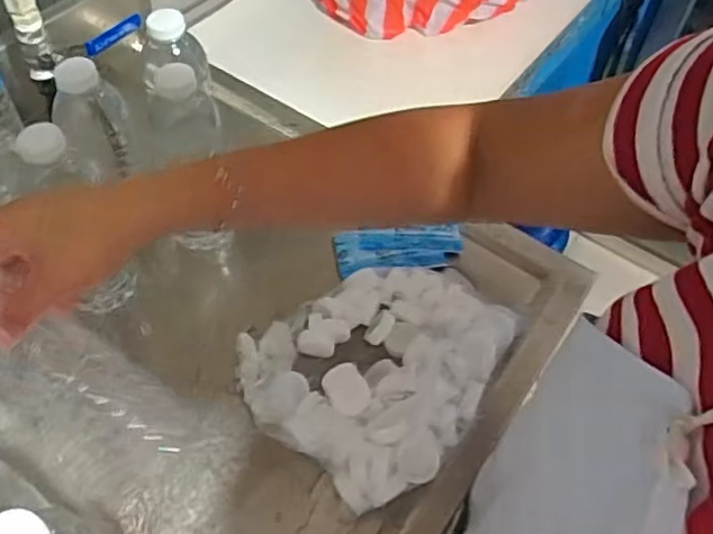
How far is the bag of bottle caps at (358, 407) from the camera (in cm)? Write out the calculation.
Edges: (457, 273), (295, 451)
True size ≈ 20.2 cm
Size in the image = √((457 - 295)² + (451 - 273)²) = 241 px
Focal length ≈ 670 px
Distance = focal length × true size / size in the image = 670 × 20.2 / 241 = 56.2 cm
